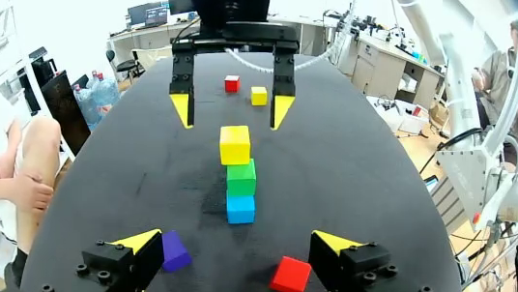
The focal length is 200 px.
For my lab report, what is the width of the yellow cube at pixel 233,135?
30 mm.

